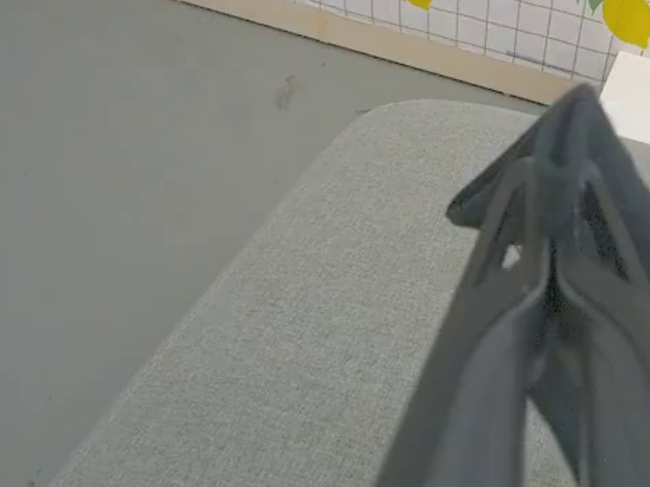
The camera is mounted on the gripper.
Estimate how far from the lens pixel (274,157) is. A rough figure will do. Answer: 43 inches
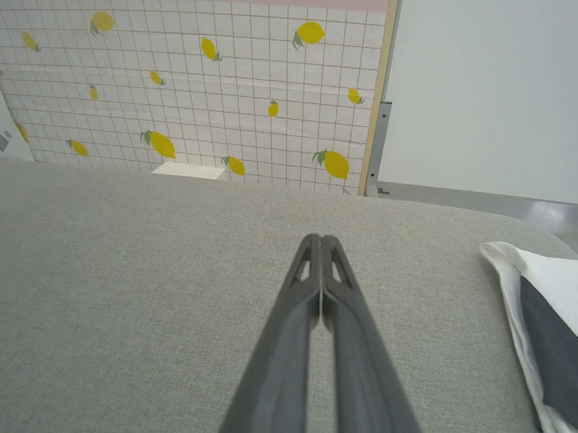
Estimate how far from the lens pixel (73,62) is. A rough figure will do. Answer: 37 inches
